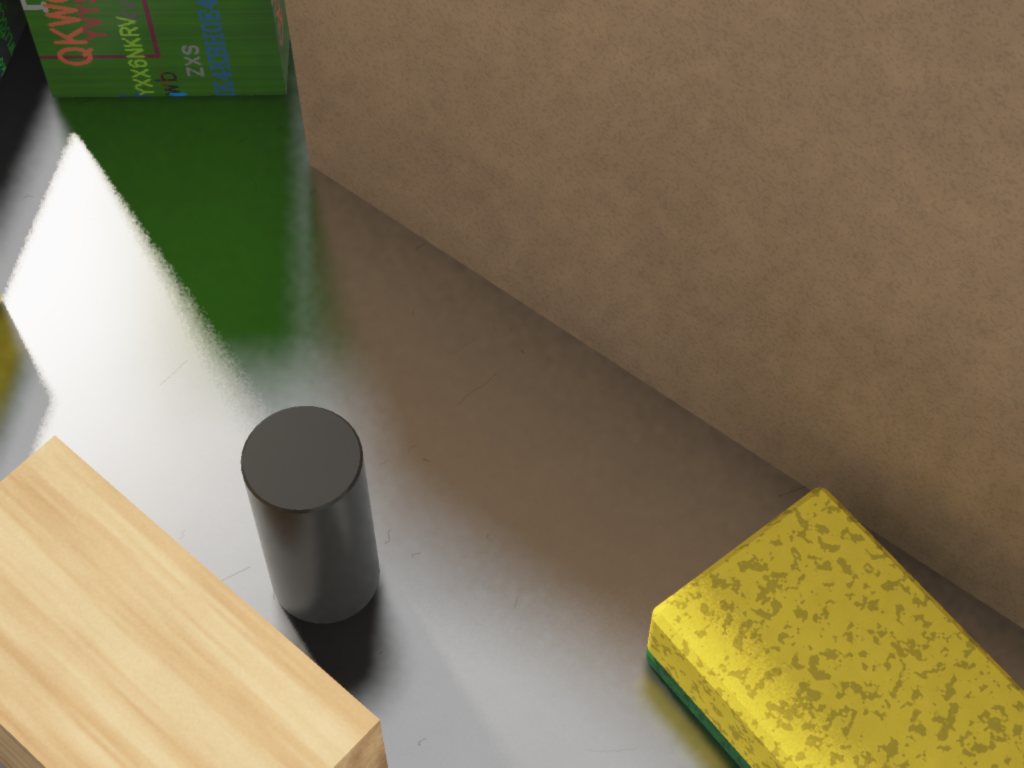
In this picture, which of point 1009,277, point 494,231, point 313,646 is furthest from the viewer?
point 494,231

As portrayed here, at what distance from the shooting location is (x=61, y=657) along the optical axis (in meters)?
0.415

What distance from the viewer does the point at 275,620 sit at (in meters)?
0.501

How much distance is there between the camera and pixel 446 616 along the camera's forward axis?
19.76 inches

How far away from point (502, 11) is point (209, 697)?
17.2 centimetres

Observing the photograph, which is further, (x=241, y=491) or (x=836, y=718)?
(x=241, y=491)

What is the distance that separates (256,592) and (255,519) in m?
0.047

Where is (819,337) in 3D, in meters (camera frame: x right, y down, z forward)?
(0.074, -0.011, 0.462)

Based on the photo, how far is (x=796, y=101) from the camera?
402mm

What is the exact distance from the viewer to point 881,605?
471 mm

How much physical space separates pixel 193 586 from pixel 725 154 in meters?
0.154

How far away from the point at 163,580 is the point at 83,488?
31 mm

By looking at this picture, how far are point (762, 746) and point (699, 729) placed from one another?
0.031 metres

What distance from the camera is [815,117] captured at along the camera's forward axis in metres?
0.402

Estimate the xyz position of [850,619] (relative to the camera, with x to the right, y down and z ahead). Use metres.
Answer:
(0.083, 0.058, 0.469)

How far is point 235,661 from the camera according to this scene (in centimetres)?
41.4

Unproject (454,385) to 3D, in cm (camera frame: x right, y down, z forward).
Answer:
(-1.6, 0.0, 53.7)

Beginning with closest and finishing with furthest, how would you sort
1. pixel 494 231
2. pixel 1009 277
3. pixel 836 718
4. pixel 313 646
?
pixel 1009 277 < pixel 836 718 < pixel 313 646 < pixel 494 231

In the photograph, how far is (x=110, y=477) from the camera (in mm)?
523

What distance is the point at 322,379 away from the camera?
538mm

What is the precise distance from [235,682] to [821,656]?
5.70 inches

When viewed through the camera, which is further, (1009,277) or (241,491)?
(241,491)
